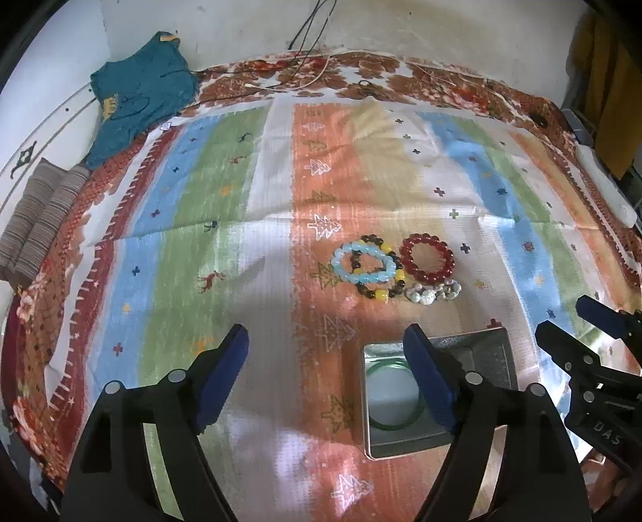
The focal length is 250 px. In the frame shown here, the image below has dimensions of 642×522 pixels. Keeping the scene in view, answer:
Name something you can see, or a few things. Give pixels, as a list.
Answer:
- green bangle [395,424]
- light blue bracelet [363,263]
- red bracelet [427,257]
- folded striped cloth [39,217]
- shell bracelet [433,291]
- silver tin box [375,446]

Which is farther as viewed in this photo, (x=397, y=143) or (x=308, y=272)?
(x=397, y=143)

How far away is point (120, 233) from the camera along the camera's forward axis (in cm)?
31.1

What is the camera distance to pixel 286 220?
307 millimetres

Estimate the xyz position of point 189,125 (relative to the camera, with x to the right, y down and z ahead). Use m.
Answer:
(-0.346, -0.356, 0.487)

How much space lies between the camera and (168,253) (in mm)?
287

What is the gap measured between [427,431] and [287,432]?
5.28 inches

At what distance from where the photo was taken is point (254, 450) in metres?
0.166

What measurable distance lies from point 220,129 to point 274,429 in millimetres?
565

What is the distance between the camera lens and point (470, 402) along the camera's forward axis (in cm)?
6.0

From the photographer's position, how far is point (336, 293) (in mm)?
269

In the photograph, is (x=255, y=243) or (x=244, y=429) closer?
(x=244, y=429)

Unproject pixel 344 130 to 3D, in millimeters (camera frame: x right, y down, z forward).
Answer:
(38, -270, 443)

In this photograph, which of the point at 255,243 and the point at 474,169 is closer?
the point at 255,243

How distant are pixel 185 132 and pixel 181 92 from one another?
0.261m

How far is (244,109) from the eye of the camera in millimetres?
508

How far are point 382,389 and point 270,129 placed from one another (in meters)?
0.489

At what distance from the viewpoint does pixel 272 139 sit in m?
0.420
